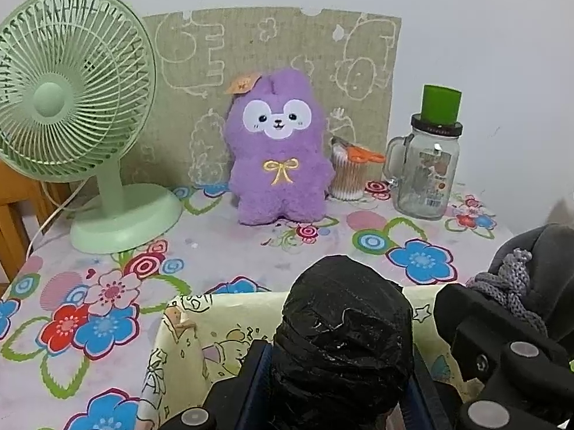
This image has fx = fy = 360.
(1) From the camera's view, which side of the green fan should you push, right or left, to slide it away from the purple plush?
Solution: Right
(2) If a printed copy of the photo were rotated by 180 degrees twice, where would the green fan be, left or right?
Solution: Left
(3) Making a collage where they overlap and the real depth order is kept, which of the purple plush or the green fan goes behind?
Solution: The purple plush
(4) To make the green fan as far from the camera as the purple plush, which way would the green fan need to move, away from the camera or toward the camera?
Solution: Away from the camera
